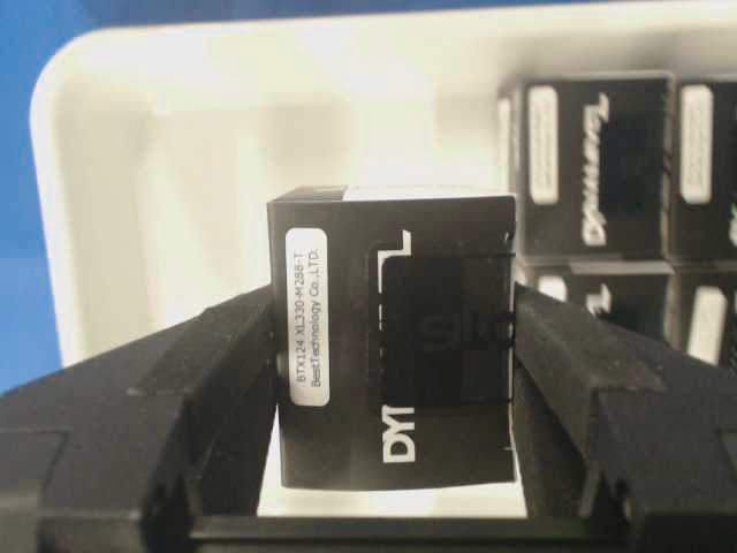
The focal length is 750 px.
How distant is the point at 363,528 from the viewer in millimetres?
76

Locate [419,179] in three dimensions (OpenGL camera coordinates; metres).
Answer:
(0.022, 0.042, -0.289)

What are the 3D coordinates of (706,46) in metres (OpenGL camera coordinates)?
(0.117, 0.082, -0.255)

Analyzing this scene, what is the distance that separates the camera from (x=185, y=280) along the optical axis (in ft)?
0.992

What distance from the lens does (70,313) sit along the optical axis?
10.81 inches

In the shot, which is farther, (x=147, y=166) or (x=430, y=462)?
(x=147, y=166)

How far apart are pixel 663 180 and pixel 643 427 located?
0.172 metres

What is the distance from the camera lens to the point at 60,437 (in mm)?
81

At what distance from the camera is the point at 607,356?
0.103 m

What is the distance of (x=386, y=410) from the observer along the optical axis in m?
0.144

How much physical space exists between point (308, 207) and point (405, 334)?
0.098ft

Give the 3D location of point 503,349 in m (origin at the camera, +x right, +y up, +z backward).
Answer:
(0.026, -0.012, -0.141)

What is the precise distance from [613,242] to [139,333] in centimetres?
18.5

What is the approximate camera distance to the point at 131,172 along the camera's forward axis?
0.961ft

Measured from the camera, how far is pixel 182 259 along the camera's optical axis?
300 millimetres

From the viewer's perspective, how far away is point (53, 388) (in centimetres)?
9.2

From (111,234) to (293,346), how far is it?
171 millimetres

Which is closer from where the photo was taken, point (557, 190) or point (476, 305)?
point (476, 305)

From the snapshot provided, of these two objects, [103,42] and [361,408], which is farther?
[103,42]

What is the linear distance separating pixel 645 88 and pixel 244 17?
145 millimetres

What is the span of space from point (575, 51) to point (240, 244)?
14.3 centimetres
